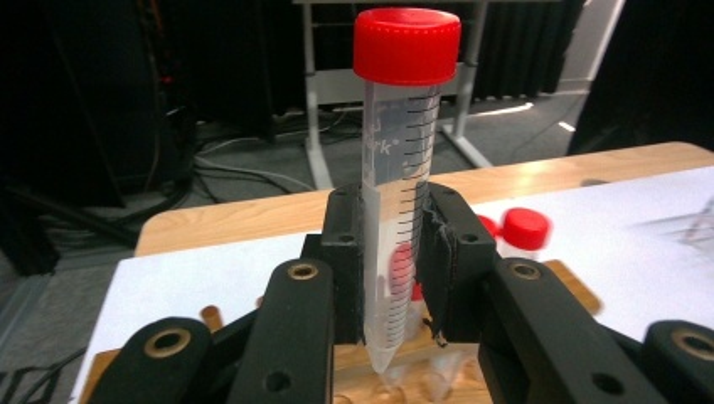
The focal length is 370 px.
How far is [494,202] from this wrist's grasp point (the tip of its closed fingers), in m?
0.323

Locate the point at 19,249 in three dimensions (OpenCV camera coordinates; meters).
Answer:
(-0.983, 0.138, 1.057)

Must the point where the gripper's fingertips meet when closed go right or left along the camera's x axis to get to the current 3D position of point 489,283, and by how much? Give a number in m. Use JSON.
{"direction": "right", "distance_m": 0.017}

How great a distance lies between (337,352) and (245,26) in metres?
1.470

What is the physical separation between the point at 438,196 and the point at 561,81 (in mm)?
2874

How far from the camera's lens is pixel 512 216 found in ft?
0.548

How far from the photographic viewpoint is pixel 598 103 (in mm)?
1351

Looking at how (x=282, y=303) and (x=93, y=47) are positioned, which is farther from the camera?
(x=93, y=47)

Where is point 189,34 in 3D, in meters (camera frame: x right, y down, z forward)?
(-0.740, -0.744, 1.605)

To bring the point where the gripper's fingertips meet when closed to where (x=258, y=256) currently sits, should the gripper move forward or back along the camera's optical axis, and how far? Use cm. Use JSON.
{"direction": "forward", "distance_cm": 21.5}

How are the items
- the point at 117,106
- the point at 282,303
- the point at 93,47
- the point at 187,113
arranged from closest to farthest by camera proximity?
the point at 282,303
the point at 93,47
the point at 117,106
the point at 187,113

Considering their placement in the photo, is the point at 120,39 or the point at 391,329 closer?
the point at 391,329

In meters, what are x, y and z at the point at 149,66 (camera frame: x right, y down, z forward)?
(-0.625, -0.410, 1.091)

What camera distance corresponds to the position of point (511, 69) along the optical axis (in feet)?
7.405

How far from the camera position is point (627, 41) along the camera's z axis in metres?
1.201

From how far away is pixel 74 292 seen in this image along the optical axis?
1.073 m

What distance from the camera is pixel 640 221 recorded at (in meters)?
0.381

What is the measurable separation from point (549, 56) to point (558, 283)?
266.8cm

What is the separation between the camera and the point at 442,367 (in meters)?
0.194

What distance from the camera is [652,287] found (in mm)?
307

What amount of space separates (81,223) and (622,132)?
1.878 m

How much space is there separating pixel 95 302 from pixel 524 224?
1245mm

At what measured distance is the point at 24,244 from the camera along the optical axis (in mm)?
1052

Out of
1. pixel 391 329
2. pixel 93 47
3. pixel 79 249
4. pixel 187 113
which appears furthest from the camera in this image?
pixel 187 113

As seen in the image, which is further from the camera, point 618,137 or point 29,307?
point 618,137

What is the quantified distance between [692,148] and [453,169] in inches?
44.44

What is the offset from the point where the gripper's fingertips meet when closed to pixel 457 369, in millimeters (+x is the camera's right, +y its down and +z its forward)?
(45, 84, 85)
